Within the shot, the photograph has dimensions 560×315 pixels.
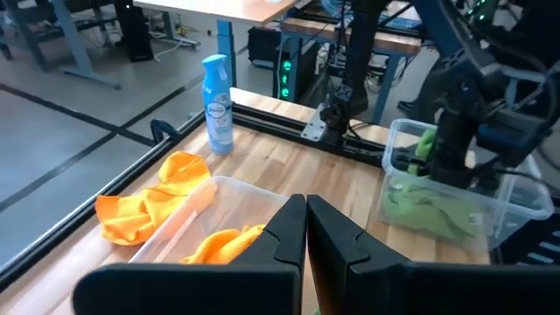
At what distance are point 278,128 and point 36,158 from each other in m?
2.00

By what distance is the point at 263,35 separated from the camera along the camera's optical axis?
294.9 centimetres

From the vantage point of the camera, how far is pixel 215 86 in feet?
1.95

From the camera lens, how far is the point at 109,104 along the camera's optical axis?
247.8cm

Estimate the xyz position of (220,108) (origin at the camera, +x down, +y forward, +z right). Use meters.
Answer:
(-0.113, 0.625, -0.135)

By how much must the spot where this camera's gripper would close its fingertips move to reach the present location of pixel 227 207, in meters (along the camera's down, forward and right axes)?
(0.059, 0.356, -0.099)

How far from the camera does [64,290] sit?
444mm

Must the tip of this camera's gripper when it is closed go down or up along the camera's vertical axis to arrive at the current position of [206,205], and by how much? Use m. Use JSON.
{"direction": "down", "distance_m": 0.052}

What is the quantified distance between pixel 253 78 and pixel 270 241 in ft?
9.98

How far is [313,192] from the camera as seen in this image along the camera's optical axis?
0.63 m

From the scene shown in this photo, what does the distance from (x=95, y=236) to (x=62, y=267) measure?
0.07m

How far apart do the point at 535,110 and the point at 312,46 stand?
206.3 centimetres

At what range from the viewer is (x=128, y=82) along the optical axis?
2.81 meters

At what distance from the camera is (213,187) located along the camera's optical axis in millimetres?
442

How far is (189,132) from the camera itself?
76.8 cm

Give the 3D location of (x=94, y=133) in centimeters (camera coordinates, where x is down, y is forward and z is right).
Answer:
(-20.4, 215.7, -144.3)

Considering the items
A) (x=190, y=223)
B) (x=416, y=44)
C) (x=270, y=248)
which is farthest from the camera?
(x=416, y=44)

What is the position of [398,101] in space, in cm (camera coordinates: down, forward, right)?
(-55.7, 270.6, 111.7)

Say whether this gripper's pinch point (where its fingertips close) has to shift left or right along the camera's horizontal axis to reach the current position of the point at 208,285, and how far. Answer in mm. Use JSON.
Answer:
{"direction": "left", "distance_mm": 19}

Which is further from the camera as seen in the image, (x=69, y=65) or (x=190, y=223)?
(x=69, y=65)

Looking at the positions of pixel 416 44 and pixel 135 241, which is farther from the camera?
pixel 416 44

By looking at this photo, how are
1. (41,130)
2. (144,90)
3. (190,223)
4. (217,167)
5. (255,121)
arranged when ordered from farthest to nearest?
(144,90)
(41,130)
(255,121)
(217,167)
(190,223)

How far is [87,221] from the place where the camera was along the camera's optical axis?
0.54 m

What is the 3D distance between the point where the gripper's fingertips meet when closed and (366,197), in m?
0.56

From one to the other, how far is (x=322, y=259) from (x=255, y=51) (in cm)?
329.9

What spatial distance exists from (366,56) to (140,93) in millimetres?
2618

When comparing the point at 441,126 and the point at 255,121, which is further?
the point at 255,121
